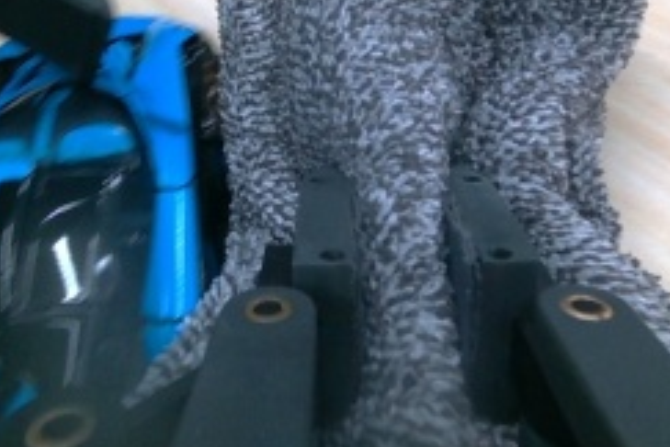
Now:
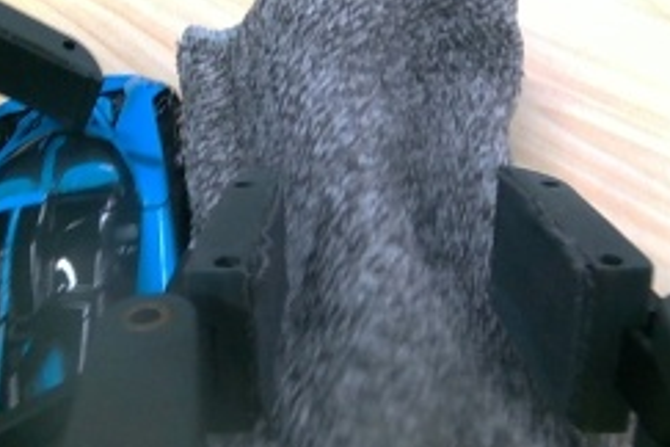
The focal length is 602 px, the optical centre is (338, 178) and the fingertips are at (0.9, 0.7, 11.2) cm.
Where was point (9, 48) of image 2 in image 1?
out of view
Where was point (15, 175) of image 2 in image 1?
[3, 136]
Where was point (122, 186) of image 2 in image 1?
[135, 157]
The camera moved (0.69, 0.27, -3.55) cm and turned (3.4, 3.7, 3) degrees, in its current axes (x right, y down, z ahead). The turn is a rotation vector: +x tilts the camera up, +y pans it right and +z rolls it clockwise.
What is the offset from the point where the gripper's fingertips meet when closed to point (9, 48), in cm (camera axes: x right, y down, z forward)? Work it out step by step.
Match in image 1: out of view, so can't triangulate
Estimated depth ≈ 13.9 cm
Right of the camera = (x - centre x) · depth / focal length = (9 - 338) · 13.9 / 602 = -7.6 cm
Down from the camera = (y - centre y) · depth / focal length = (48 - 178) · 13.9 / 602 = -3.0 cm
Offset = (right, down, depth) - fingertips = (-7.6, -3.0, 13.9) - (0.9, 0.7, 11.2) = (-8.5, -3.7, 2.7) cm
If I closed now, would that point be between the fingertips? no
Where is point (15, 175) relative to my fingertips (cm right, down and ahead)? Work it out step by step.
Match in image 1: (3, 136)
Lens distortion: small
Corrected for the turn = (3, 136) rotated by (-3.4, -3.7, -3) degrees = (-50, 190)
Parallax in x = -50 - 15 = -65 px
Pixels from centre = -50 - 338 = -388 px
Depth = (focal length · move right - pixels from centre · move ahead) / parallax = (602 · 0.69 - (-388) · (-3.55)) / (-65) = (415.38 - 1377.4) / (-65) = -962.02 / (-65) = 14.8 cm
Right of the camera = (x - centre x) · depth / focal length = (15 - 338) · 14.8 / 602 = -7.9 cm
Down from the camera = (y - centre y) · depth / focal length = (175 - 178) · 14.8 / 602 = -0.1 cm
Offset = (right, down, depth) - fingertips = (-7.9, -0.1, 14.8) - (0.9, 0.7, 11.2) = (-8.8, -0.8, 3.6) cm
If I closed now, would that point be between the fingertips? no
